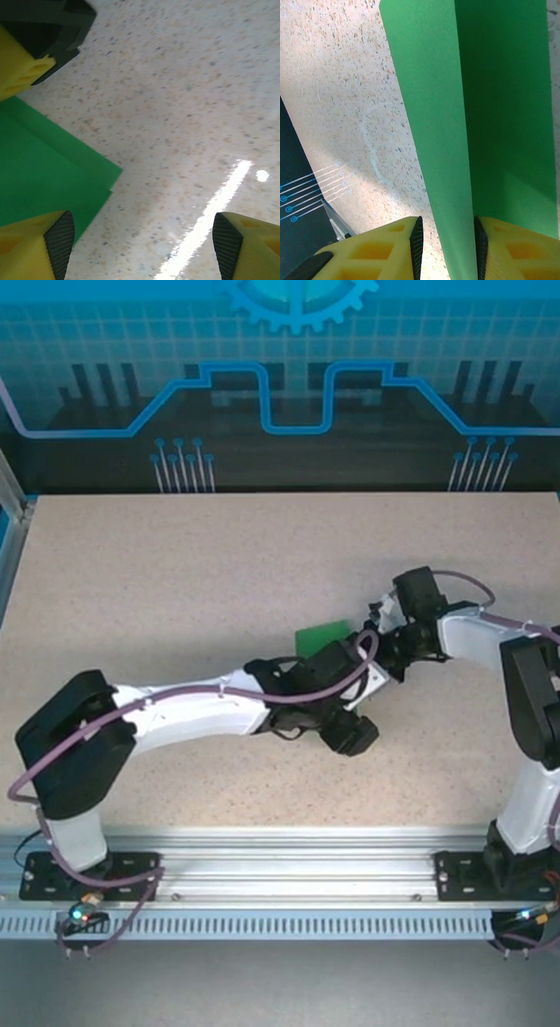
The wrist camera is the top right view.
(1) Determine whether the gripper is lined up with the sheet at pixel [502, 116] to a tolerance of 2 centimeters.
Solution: No
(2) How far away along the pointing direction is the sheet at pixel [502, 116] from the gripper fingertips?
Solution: Around 1.0 centimeters to go.
